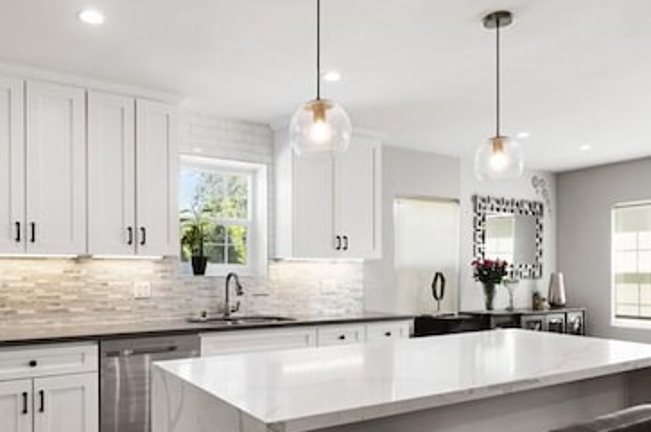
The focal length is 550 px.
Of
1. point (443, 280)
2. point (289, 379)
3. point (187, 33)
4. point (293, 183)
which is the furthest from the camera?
point (443, 280)

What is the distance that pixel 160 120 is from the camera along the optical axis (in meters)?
3.88

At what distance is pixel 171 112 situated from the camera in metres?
3.94

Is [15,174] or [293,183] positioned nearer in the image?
[15,174]

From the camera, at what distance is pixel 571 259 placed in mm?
6928

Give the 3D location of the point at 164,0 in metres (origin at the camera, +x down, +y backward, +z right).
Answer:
(-0.98, -2.63, -0.75)

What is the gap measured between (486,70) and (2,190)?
3040 millimetres

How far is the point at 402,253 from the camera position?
560 centimetres

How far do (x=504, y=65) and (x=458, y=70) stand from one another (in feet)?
0.89

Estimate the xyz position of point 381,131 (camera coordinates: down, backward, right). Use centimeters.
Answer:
(-72, -505, 48)

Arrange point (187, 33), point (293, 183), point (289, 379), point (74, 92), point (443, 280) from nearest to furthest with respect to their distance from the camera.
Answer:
point (289, 379)
point (187, 33)
point (74, 92)
point (293, 183)
point (443, 280)

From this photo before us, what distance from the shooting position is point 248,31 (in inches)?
117

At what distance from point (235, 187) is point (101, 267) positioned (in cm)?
134

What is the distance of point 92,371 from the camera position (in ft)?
10.2

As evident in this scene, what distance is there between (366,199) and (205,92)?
1.75m

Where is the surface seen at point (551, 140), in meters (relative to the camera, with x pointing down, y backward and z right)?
(-0.68, -5.46, 2.11)

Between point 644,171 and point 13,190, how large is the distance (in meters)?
6.16

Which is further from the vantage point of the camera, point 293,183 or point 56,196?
point 293,183

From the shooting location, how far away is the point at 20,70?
10.9 feet

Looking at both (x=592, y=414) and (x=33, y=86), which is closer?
(x=592, y=414)

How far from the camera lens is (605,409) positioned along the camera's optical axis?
8.22ft

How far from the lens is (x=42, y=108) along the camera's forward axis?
11.2 feet

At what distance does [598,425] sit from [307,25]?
232 centimetres
